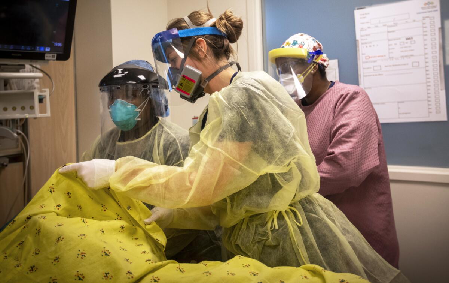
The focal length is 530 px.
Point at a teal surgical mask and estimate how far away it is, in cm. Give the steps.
Position in the image: (125, 114)
Endpoints: (110, 118), (146, 105)
Span in pixels = √((146 − 110)² + (118 − 105)²) = 38 px
True span ≈ 15.0 cm
Depth = focal length × true span / span in pixels = 530 × 15.0 / 38 = 209.2 cm
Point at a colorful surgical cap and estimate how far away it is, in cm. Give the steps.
Position in the image: (307, 45)
Endpoints: (289, 37), (328, 59)
Span in pixels = √((328 − 289)² + (59 − 37)²) = 45 px
True span ≈ 21.1 cm
Depth = focal length × true span / span in pixels = 530 × 21.1 / 45 = 248.5 cm
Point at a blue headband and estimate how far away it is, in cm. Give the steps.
Position in the image: (200, 32)
Endpoints: (177, 32), (224, 33)
Span in pixels = √((224 − 177)² + (33 − 32)²) = 47 px
True span ≈ 16.7 cm
Depth = focal length × true span / span in pixels = 530 × 16.7 / 47 = 188.3 cm
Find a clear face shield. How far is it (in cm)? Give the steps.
Position in the image: (177, 59)
Endpoints: (173, 29), (191, 102)
Span in pixels = √((191 − 173)² + (102 − 29)²) = 75 px
True span ≈ 27.6 cm
Depth = focal length × true span / span in pixels = 530 × 27.6 / 75 = 195.0 cm
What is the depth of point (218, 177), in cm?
165.7
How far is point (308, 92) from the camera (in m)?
2.508
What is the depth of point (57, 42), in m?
2.270
